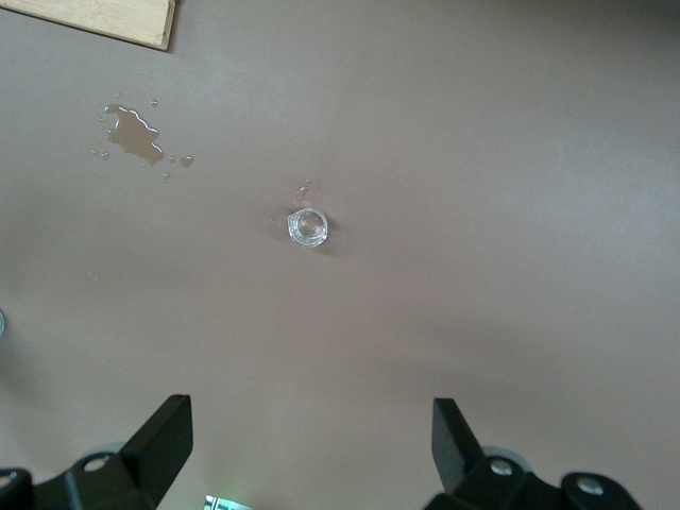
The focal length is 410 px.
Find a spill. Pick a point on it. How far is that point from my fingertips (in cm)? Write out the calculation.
Where the fingertips would meet: pixel (315, 406), depth: about 16.4 cm
Spill: pixel (133, 133), depth: about 55.9 cm
Ahead = object depth - fingertip depth = 55.9 - 16.4 = 39.5 cm
Right of the fingertips: about -27.6 cm
Down from the fingertips: about -22.9 cm
Distance = sqrt(ahead^2 + right^2 + down^2) = sqrt(39.5^2 + (-27.6)^2 + (-22.9)^2) = 53.4 cm
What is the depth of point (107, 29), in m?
0.518
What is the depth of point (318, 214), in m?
0.565
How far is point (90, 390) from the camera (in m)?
0.633
